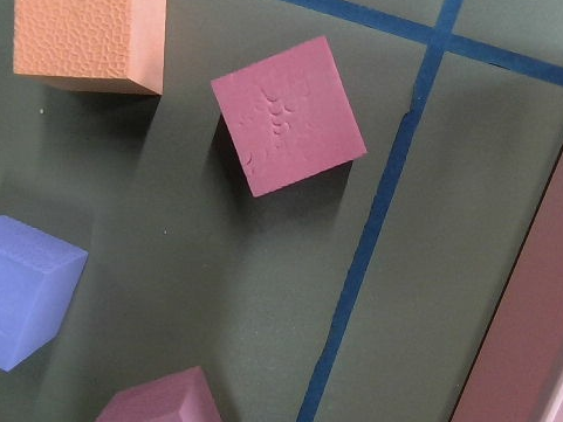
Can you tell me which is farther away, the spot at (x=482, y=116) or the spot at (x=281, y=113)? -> The spot at (x=482, y=116).
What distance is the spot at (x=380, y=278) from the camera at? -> 32.8 centimetres.
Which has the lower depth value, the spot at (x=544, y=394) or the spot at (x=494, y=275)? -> The spot at (x=544, y=394).
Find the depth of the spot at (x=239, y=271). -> 33.1 centimetres.
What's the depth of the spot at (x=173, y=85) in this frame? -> 32.1 centimetres.
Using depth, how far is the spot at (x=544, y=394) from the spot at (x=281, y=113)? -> 17.2 centimetres.
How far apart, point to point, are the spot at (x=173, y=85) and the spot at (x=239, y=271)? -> 11.9 centimetres.
